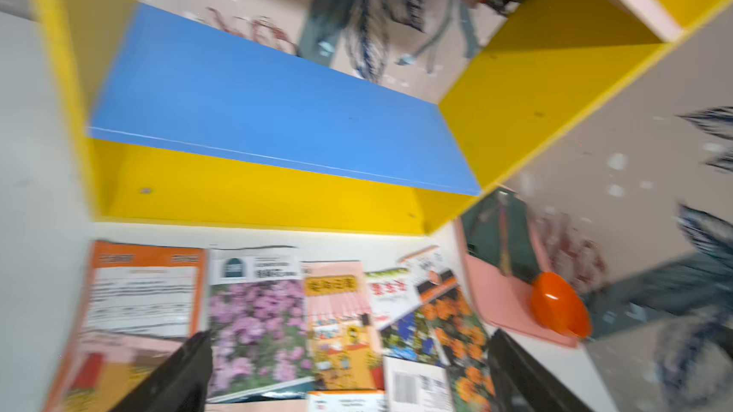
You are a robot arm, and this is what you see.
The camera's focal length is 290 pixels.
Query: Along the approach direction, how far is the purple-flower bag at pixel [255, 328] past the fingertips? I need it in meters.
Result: Around 0.159 meters forward.
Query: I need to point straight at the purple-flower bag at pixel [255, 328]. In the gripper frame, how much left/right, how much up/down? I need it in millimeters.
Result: Shift 108 millimeters left and 203 millimeters down.
